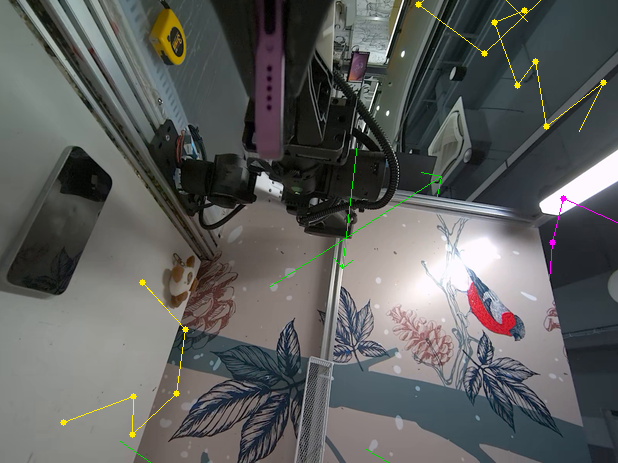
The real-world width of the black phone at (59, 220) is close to 6.5 cm.
